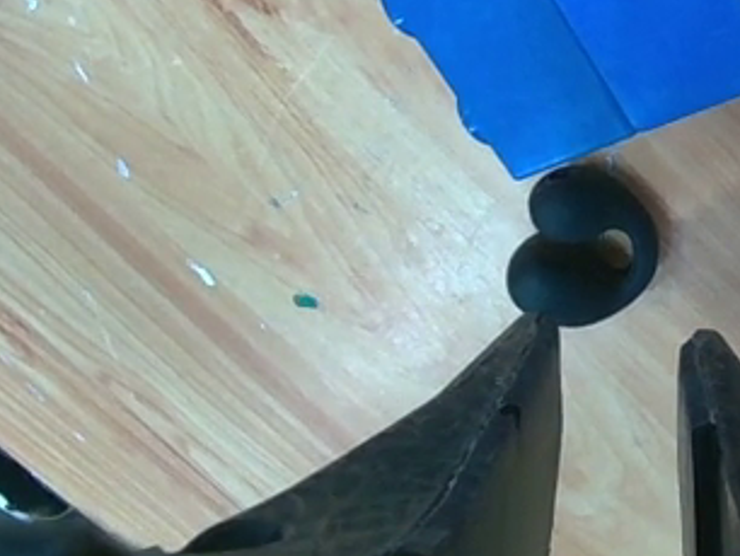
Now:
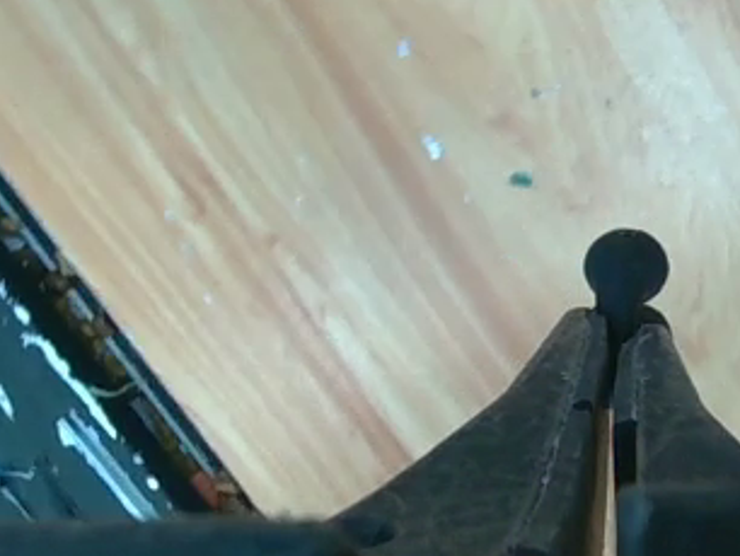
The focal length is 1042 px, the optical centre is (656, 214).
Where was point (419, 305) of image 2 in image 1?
[267, 435]
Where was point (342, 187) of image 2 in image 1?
[138, 321]
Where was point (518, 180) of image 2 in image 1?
[302, 301]
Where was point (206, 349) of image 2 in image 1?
[102, 482]
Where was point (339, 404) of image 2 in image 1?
hidden
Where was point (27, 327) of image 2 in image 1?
out of view
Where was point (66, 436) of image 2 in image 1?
out of view
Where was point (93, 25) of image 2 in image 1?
out of view
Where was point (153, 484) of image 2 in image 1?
out of view
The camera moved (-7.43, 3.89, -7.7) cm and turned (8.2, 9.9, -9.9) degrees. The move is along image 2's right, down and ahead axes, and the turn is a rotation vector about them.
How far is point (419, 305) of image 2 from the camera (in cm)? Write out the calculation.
In image 1: (267, 435)
Lens distortion: small
Corrected for the turn = (267, 435) rotated by (-8.2, -9.9, 9.9) degrees = (-27, 527)
Disparity in x = -27 - 419 = -446 px
Pixels from centre = -27 - 656 = -683 px
Depth = (focal length · move right - pixels from centre · move ahead) / disparity = (1042 · (-7.43) - (-683) · (-7.7)) / (-446) = (-7742.06 - 5259.1) / (-446) = -13001.16 / (-446) = 29.2 cm
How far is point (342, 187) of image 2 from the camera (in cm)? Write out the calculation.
In image 1: (138, 321)
Lens distortion: small
Corrected for the turn = (138, 321) rotated by (-8.2, -9.9, 9.9) degrees = (-151, 375)
Disparity in x = -151 - 342 = -493 px
Pixels from centre = -151 - 656 = -807 px
Depth = (focal length · move right - pixels from centre · move ahead) / disparity = (1042 · (-7.43) - (-807) · (-7.7)) / (-493) = (-7742.06 - 6213.9) / (-493) = -13955.96 / (-493) = 28.3 cm
